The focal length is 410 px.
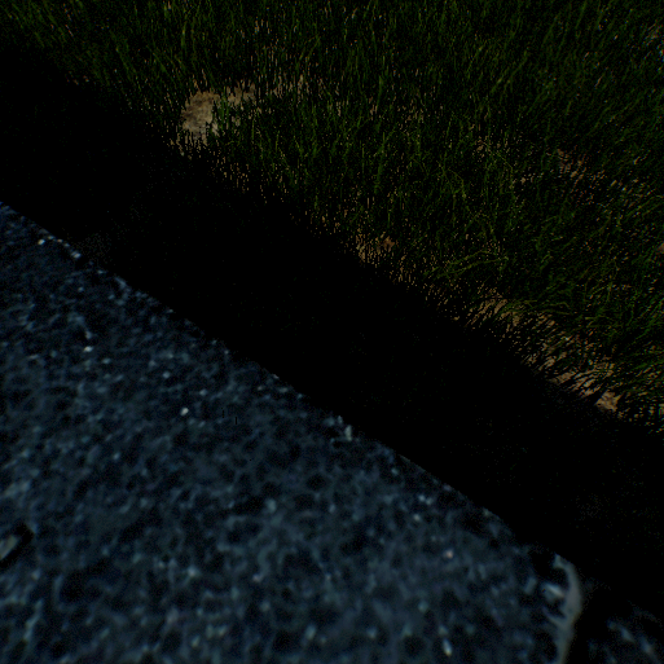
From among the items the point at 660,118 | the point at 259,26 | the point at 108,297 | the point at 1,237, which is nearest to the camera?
the point at 108,297

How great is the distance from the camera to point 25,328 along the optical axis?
2.39m

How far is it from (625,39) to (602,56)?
367 millimetres

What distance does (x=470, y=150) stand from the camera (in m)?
3.69

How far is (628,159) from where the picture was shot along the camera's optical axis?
162 inches

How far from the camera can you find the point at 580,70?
4.63m

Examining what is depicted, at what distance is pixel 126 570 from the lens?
1.83 m

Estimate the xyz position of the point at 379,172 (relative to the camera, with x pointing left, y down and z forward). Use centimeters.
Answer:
(-40, -135, 341)

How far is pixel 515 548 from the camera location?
192 centimetres

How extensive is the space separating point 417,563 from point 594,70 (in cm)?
540

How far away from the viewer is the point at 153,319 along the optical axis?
2445 millimetres

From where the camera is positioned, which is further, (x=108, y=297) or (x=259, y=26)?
(x=259, y=26)

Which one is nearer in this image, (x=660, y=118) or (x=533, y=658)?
(x=533, y=658)

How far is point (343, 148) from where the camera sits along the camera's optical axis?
3.87 m

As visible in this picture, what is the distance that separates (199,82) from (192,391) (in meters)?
4.10

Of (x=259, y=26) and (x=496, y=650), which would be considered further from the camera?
(x=259, y=26)

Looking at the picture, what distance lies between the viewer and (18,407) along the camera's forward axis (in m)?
2.16

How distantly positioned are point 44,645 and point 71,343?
140cm

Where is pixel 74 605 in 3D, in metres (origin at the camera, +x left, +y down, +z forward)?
(1.08, 1.13, 1.77)

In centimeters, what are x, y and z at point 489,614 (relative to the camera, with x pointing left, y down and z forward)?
(-65, 116, 180)

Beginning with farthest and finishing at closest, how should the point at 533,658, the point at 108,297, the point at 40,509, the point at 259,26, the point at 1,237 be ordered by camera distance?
the point at 259,26 > the point at 1,237 > the point at 108,297 > the point at 40,509 > the point at 533,658

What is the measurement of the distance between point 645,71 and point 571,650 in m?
5.92

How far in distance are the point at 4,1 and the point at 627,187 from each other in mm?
7940
